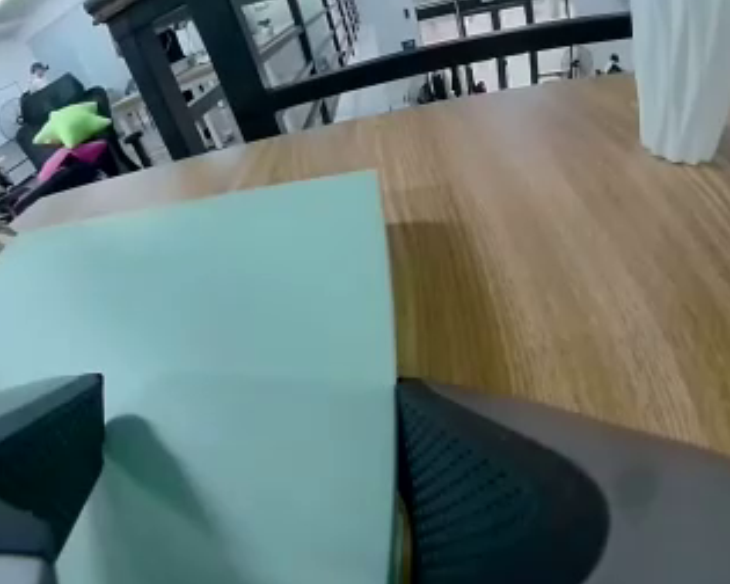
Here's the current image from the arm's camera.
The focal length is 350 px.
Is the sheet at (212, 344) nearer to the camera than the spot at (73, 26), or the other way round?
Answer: I'd say the sheet at (212, 344).
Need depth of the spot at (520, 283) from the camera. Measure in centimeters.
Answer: 16.6 centimeters.
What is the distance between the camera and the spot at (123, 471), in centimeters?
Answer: 7.6 centimeters from the camera.
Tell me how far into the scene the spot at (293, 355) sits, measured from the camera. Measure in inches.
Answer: I'd estimate 3.9 inches.
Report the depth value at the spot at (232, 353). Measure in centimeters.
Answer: 9.8 centimeters from the camera.
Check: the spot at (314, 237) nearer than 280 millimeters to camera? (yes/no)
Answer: yes
